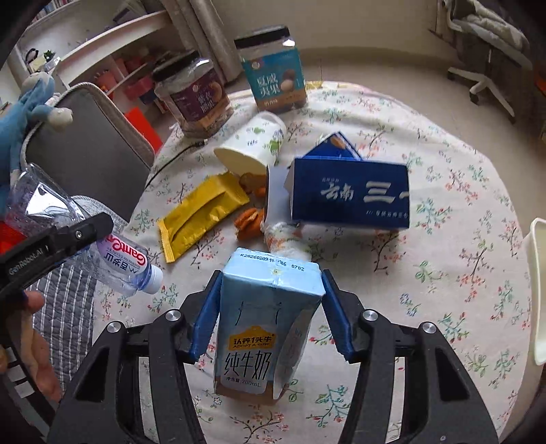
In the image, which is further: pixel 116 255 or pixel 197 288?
pixel 197 288

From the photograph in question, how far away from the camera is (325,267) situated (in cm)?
19.8

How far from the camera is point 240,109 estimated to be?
39.0cm

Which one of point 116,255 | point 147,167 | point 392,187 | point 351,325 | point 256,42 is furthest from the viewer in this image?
point 147,167

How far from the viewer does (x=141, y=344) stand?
60 mm

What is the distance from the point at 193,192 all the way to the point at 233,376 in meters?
0.23

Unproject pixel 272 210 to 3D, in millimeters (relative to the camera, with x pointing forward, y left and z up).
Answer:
(186, 0, 11)

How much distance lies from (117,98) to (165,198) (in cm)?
131.4

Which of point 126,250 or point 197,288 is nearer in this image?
point 126,250

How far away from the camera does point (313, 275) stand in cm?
10.9

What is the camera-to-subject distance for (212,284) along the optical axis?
99mm

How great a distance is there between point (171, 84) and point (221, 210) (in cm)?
24.5

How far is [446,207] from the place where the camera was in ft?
0.61

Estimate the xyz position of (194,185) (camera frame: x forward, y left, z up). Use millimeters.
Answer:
(312, 124, 59)

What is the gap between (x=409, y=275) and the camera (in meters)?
0.17

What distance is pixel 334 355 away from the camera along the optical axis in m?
0.15

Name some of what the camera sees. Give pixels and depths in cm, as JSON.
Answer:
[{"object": "floral tablecloth", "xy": [444, 273], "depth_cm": 15.5}, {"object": "tipped paper cup", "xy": [253, 147], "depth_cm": 24.0}, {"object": "yellow wrapper", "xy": [201, 215], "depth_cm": 25.2}, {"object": "light blue milk carton", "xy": [263, 324], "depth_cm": 10.0}, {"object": "dark blue box", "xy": [351, 195], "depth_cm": 16.6}, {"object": "crumpled tissue", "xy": [287, 243], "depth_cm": 19.3}]

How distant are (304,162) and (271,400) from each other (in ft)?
0.63
